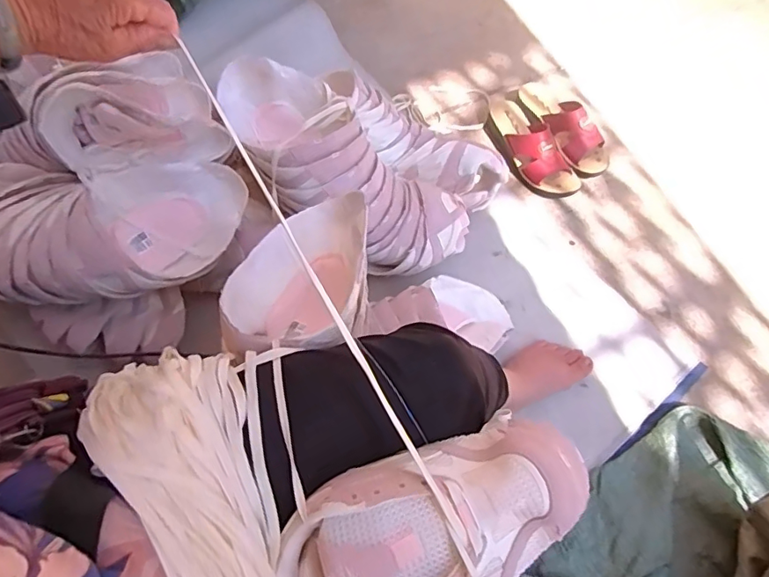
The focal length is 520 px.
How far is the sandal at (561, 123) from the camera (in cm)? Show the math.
Endpoints: (527, 83), (606, 170)
Physical size ≈ 22.3 cm
Apparent size = √((606 − 527)² + (170 − 83)²) = 118 px
Depth = focal length × physical size / apparent size = 520 × 22.3 / 118 = 98.3 cm
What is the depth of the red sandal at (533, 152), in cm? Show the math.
Endpoints: (495, 96), (561, 197)
Physical size ≈ 22.3 cm
Apparent size = √((561 − 495)² + (197 − 96)²) = 121 px
Depth = focal length × physical size / apparent size = 520 × 22.3 / 121 = 95.8 cm
